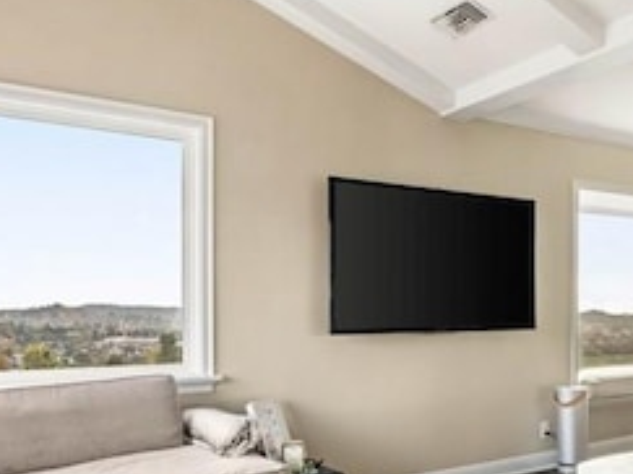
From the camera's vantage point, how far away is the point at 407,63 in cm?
412

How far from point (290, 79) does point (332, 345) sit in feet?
4.76

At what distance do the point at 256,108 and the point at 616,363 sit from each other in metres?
3.42

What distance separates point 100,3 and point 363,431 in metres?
2.51

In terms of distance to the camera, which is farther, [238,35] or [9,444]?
[238,35]

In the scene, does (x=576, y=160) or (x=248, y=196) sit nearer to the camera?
(x=248, y=196)

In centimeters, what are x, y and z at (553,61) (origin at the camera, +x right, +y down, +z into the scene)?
(123, -88, 349)

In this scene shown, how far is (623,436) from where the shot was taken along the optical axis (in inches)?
192

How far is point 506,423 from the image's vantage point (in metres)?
4.34

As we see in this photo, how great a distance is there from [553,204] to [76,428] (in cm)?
325

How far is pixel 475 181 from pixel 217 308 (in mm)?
1837

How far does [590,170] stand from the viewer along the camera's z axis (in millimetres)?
4863

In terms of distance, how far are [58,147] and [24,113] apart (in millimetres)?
198

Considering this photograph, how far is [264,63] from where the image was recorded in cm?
384

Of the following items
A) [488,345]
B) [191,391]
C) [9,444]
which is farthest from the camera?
[488,345]

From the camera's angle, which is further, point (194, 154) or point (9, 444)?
point (194, 154)

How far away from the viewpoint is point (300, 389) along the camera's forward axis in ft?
12.3

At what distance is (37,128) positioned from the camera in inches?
137

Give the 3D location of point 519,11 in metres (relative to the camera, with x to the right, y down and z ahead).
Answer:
(0.99, -1.05, 3.30)

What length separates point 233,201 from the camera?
12.1ft

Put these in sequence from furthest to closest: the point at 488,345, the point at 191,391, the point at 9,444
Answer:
the point at 488,345
the point at 191,391
the point at 9,444

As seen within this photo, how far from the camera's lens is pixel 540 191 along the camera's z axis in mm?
4613

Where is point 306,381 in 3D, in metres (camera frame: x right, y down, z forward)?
(-0.03, 0.79, 3.75)
